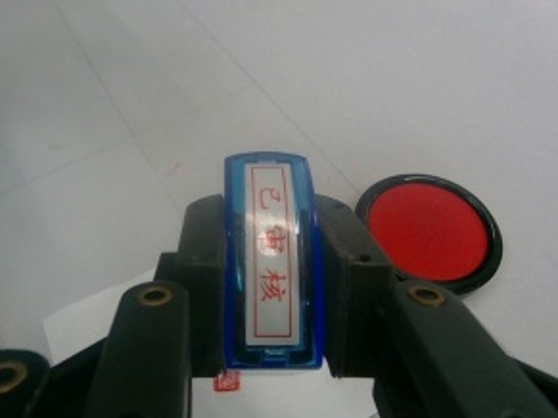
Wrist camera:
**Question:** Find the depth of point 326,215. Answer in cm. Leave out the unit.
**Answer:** 9.3

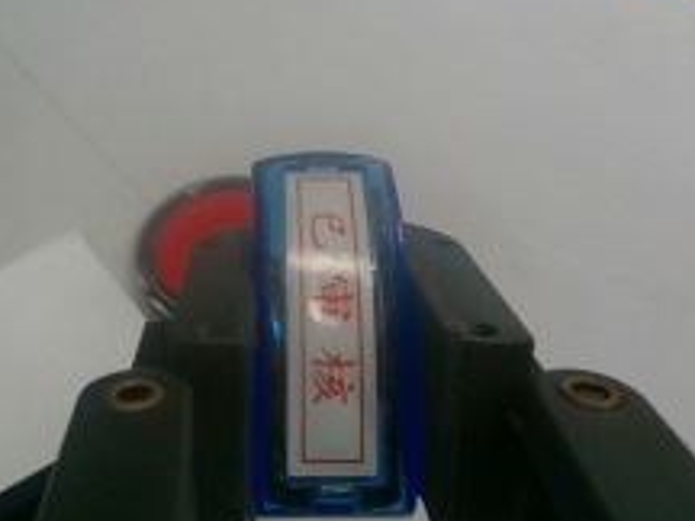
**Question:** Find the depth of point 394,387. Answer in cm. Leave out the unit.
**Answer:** 8.2

